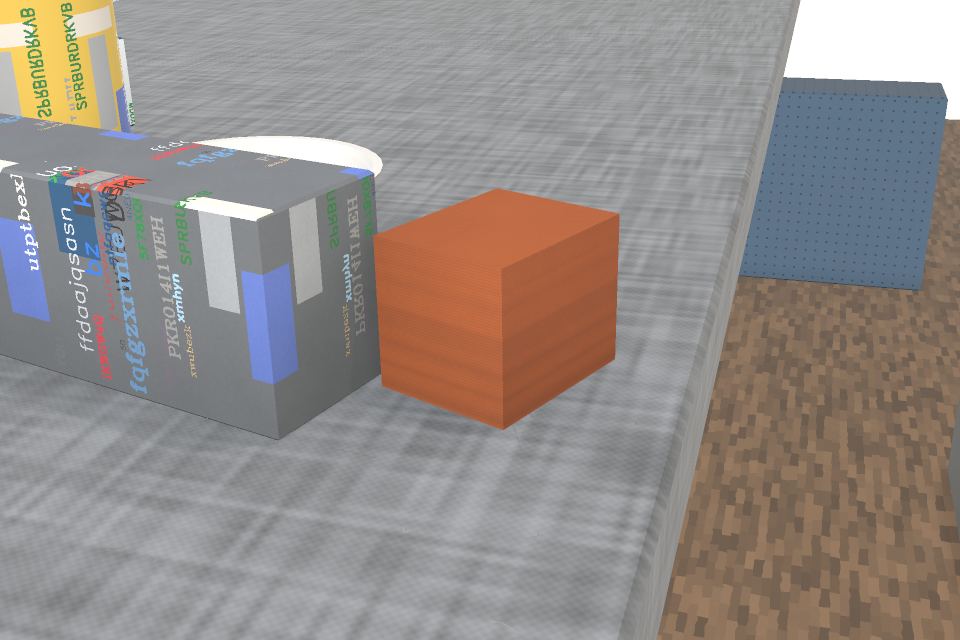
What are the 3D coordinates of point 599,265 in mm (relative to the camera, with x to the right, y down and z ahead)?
(26, -12, 249)

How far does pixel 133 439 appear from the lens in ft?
0.77

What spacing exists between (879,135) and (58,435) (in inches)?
105.15

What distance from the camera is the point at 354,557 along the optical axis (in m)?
0.19

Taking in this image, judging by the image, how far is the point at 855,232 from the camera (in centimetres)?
276.3

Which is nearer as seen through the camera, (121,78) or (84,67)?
(84,67)

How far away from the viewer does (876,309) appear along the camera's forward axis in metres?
2.67

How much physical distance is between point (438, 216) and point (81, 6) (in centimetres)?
17.2

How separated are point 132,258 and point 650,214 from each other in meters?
0.18

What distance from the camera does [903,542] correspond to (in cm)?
180.3

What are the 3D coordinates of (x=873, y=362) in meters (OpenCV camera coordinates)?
(0.834, 0.090, 2.411)

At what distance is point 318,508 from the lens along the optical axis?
208 mm

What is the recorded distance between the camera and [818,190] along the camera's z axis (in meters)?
2.75

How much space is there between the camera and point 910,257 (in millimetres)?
2749

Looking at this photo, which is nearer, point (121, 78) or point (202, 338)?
point (202, 338)

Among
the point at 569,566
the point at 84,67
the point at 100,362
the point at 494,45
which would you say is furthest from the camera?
the point at 494,45

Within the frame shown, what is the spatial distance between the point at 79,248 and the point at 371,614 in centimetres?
11.1
